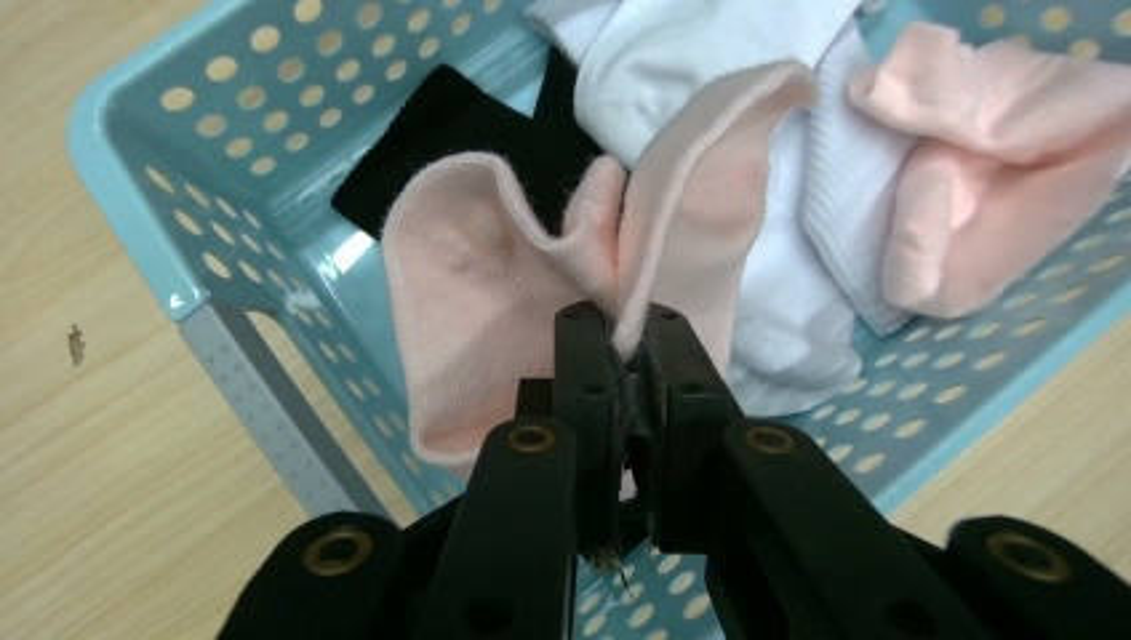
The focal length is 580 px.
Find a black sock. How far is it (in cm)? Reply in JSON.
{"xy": [454, 126], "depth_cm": 22.2}
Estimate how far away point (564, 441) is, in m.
0.071
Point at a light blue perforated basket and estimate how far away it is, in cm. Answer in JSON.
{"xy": [148, 172], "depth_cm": 15.6}
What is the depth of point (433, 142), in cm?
22.1
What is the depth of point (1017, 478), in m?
0.226
